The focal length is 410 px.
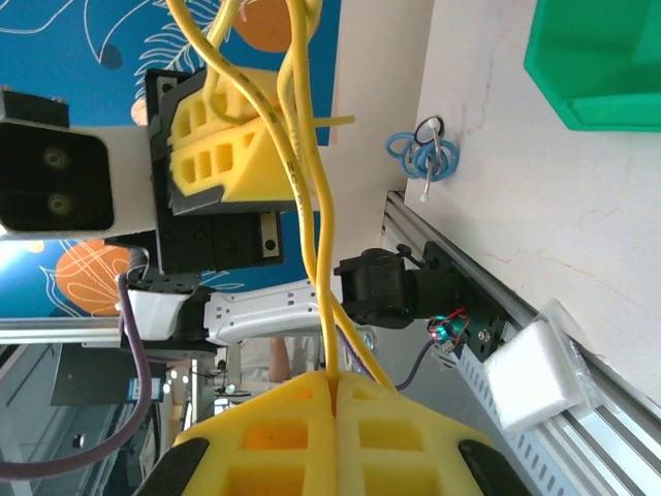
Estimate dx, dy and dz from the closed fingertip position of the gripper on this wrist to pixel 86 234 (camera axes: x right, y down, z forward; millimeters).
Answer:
(-99, -39, 68)

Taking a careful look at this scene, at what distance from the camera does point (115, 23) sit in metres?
0.600

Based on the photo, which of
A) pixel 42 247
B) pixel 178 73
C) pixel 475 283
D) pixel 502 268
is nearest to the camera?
pixel 178 73

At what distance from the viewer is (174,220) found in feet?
0.599

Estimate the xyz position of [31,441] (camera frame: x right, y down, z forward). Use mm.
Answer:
(-3032, 1977, 4106)

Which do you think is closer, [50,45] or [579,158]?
[579,158]

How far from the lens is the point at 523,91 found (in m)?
0.397

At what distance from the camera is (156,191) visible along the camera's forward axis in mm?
181

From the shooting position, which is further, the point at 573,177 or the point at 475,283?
the point at 475,283

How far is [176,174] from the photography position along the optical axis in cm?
16.3

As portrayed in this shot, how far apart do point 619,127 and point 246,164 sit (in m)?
0.247

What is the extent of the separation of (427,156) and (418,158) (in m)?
0.011

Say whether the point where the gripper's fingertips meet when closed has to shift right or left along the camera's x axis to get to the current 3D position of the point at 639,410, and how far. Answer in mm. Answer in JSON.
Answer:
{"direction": "right", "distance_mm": 212}

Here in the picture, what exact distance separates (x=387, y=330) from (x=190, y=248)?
0.643 m

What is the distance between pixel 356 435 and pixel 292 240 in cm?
71.7

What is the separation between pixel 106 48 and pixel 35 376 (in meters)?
4.819

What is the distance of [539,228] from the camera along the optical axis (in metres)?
0.371

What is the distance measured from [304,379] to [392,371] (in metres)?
0.709

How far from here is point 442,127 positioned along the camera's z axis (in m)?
0.560

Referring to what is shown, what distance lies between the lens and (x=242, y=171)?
0.139 m

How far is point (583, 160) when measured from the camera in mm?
323

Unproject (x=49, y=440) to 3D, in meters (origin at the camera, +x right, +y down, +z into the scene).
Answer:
(-3.087, 2.128, 4.439)

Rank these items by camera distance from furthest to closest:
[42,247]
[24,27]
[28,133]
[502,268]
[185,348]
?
[42,247]
[24,27]
[185,348]
[502,268]
[28,133]

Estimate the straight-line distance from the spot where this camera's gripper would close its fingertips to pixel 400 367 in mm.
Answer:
660

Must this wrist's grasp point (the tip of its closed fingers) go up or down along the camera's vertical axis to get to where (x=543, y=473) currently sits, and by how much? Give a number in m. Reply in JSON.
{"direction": "down", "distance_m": 0.168}

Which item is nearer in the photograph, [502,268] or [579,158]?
[579,158]

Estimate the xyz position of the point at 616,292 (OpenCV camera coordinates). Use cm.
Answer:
(20.9, 3.3, 29.2)
